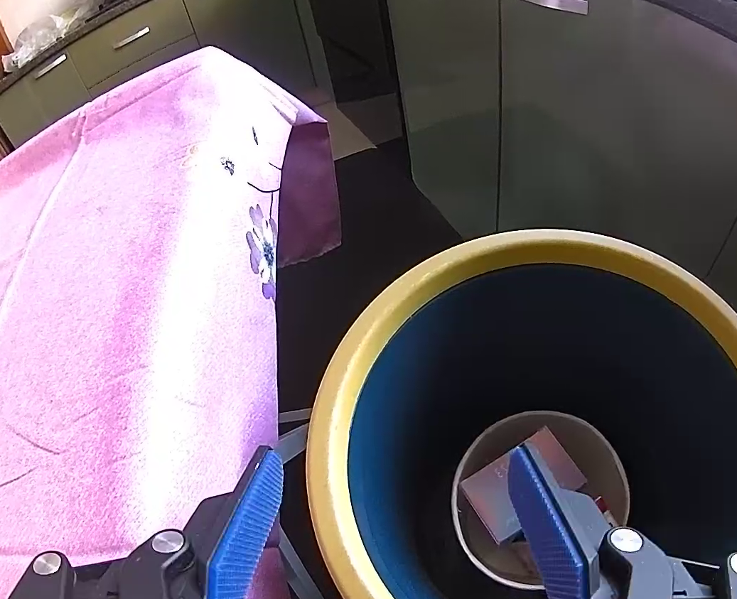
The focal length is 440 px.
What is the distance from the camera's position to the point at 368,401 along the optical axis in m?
0.20

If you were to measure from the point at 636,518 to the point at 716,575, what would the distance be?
0.23m

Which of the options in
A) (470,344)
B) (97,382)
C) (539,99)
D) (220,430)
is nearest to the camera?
(97,382)

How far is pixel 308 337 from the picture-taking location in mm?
968

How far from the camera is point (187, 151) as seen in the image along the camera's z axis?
26.1cm

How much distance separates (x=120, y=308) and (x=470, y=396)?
0.22 metres

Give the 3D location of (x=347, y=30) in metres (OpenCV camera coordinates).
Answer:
(-0.068, -0.762, 1.063)

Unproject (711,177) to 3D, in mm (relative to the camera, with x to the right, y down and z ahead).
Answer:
(322, -128, 312)

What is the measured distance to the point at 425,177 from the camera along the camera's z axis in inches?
42.97

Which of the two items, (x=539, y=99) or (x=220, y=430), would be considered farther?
(x=539, y=99)

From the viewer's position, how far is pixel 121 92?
0.35 m

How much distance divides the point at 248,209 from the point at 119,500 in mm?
201

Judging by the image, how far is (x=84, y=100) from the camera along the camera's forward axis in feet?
4.34

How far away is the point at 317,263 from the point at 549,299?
911 mm

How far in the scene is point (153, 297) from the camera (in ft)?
0.59

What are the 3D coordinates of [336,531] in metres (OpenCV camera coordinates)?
(-0.013, 0.086, 0.148)

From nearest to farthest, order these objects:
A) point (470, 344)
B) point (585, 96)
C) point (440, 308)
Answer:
1. point (440, 308)
2. point (470, 344)
3. point (585, 96)

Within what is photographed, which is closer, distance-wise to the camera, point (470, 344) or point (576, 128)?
point (470, 344)

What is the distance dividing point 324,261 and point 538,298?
90.4 centimetres

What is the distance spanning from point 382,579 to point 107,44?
1.83 meters

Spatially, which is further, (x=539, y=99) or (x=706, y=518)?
(x=539, y=99)

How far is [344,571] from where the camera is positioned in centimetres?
13.7

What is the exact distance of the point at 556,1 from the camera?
377mm
